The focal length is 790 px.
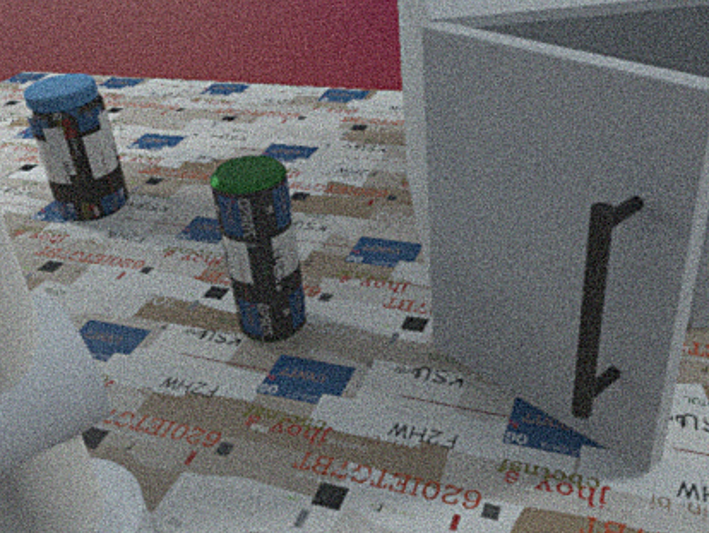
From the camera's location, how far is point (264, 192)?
1.717 ft

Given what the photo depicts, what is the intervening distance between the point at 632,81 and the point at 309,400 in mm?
295

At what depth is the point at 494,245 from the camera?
0.47 m

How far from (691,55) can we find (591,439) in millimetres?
444

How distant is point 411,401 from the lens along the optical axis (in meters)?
0.53

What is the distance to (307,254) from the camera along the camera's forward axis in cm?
69.5

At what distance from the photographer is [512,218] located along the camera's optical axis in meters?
0.45

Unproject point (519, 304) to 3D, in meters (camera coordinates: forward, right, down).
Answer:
(0.480, 0.100, 0.023)

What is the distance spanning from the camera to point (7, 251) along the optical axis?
1.074 ft

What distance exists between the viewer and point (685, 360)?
539 millimetres

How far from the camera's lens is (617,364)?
0.44 m

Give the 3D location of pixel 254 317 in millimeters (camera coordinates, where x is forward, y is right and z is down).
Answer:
(578, -74, 38)

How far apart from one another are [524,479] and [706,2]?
29.4 cm
